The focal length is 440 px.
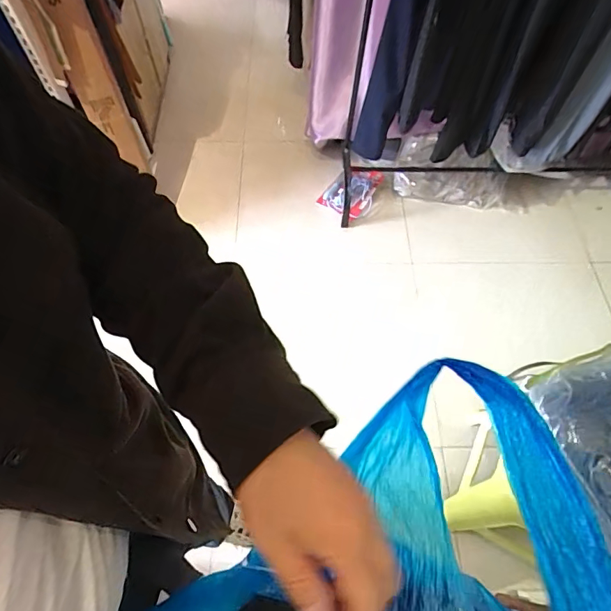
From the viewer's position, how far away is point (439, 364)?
288 millimetres

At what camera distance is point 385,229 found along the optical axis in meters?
1.48

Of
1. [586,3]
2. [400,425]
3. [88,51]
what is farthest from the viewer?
[88,51]

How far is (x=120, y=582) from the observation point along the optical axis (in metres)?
0.29

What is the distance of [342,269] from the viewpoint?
1.62m

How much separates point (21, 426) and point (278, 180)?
170.6cm

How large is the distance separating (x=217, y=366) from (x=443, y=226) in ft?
4.80

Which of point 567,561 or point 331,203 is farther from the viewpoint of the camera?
point 331,203

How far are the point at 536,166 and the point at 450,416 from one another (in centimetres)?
74.9

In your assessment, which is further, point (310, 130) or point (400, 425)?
point (310, 130)

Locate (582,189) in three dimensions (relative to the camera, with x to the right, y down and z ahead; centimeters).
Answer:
(90.3, -37.9, 146.4)

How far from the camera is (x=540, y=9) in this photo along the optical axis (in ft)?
3.30

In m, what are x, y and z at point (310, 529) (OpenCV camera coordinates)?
(0.002, 0.118, 0.236)

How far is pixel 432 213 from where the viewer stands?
5.144 ft

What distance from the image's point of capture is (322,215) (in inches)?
63.79

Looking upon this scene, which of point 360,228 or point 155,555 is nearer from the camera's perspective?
point 155,555

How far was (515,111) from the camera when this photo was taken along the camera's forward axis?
1255mm

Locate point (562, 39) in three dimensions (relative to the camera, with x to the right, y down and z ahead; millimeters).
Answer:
(597, -619, 1039)

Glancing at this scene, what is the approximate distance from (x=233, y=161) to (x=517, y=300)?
120.8 cm

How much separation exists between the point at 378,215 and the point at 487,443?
0.80 metres

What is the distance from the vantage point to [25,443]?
173 millimetres

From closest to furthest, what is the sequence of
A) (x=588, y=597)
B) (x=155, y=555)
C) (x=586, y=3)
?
(x=588, y=597), (x=155, y=555), (x=586, y=3)

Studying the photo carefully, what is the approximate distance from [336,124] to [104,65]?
687mm
